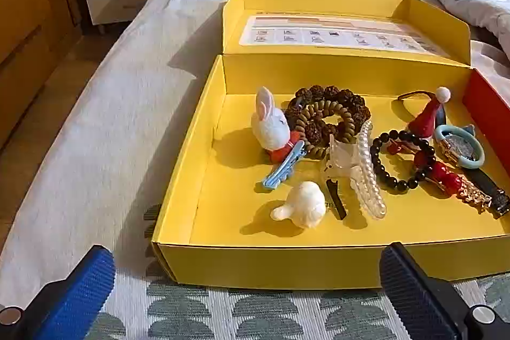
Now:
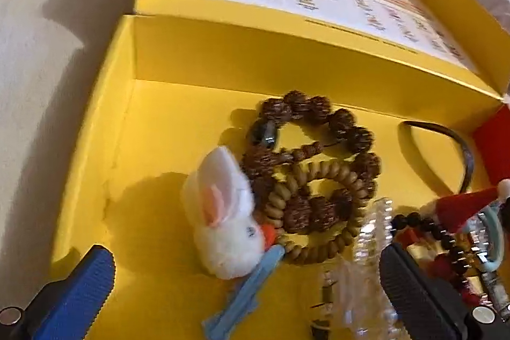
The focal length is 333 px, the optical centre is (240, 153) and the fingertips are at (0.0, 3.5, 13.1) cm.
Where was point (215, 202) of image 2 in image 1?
[262, 108]
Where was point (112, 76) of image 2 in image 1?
[214, 78]
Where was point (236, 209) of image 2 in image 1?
[272, 110]
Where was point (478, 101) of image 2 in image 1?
[448, 72]
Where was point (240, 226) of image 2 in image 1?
[275, 119]
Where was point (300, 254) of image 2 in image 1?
[318, 151]
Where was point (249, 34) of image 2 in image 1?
[285, 57]
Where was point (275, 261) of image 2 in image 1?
[302, 152]
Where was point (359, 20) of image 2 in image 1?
[352, 43]
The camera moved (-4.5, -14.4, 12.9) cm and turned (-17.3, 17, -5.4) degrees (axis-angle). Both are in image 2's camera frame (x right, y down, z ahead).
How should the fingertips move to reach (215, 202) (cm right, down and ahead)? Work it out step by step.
Match in image 1: (262, 108)
Lens distortion: small
Without the rotation = (262, 108) rotated by (17.3, -17, 5.4) degrees = (168, -8)
Shift in y = -8 - 202 = -210 px
Pixels from centre = -8 - 153 = -161 px
Depth = (focal length × move down - pixels from centre × move ahead) / shift = (333 × (-14.4) - (-161) × 12.9) / (-210) = (-4795.2 - (-2076.9)) / (-210) = -2718.3 / (-210) = 12.9 cm
Right of the camera = (x - centre x) × depth / focal length = (215 - 240) × 12.9 / 333 = -1.0 cm
Down from the camera = (y - centre y) × depth / focal length = (202 - 153) × 12.9 / 333 = 1.9 cm
From the fingertips = (right, down, depth) - fingertips = (-1.0, 1.9, 12.9) - (0.0, 3.5, 13.1) = (-1.0, -1.6, -0.2) cm
Would closing now pinch that exact spot? maybe
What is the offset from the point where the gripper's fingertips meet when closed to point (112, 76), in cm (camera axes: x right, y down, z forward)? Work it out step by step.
Match in image 1: (214, 78)
Lens distortion: large, but it mostly cancels out here
Without the rotation = (214, 78) rotated by (17.3, -17, 5.4) degrees = (112, -58)
Shift in y = -58 - 76 = -134 px
Pixels from centre = -58 - 153 = -211 px
Depth = (focal length × move down - pixels from centre × move ahead) / shift = (333 × (-14.4) - (-211) × 12.9) / (-134) = (-4795.2 - (-2721.9)) / (-134) = -2073.3 / (-134) = 15.5 cm
Right of the camera ≈ -6.4 cm
Down from the camera ≈ -3.9 cm
From the fingertips = (right, down, depth) - fingertips = (-6.4, -3.9, 15.5) - (0.0, 3.5, 13.1) = (-6.4, -7.4, 2.4) cm
Would closing now pinch that exact spot? no
